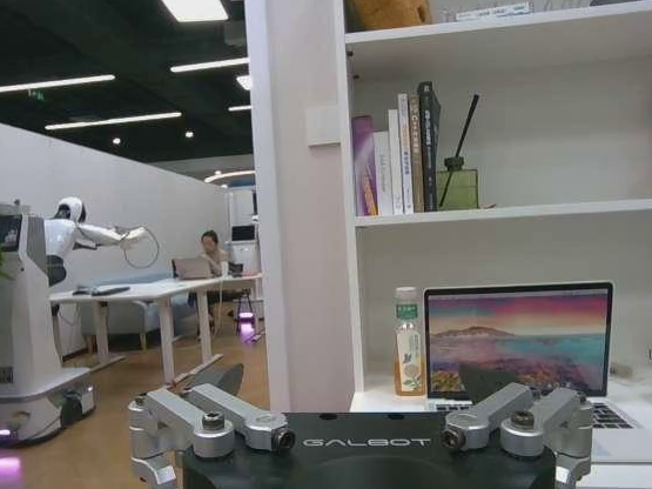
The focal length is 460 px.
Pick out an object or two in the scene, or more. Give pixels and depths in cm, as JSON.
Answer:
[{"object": "bottle", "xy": [408, 343], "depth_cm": 85.0}]

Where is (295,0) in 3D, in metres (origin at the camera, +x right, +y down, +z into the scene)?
(-0.075, -0.591, 1.139)

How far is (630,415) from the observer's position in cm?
70.8

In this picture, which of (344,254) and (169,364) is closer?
(344,254)

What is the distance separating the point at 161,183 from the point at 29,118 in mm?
2519

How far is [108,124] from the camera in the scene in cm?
673.0

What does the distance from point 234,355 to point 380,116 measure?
345.7cm

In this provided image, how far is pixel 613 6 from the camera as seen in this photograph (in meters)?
0.819

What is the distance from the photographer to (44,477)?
2.070m

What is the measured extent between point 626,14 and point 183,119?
6337 millimetres

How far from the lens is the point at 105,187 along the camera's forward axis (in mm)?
4836

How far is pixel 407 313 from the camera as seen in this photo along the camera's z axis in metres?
0.864

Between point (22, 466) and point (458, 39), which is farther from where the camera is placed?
point (22, 466)

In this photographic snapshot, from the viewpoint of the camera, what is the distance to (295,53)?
1142 millimetres

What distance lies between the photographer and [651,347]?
1.038 m

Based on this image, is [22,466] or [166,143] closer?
[22,466]

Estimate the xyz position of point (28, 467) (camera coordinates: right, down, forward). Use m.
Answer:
(-1.454, 1.089, 2.183)

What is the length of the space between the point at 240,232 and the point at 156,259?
0.965 meters
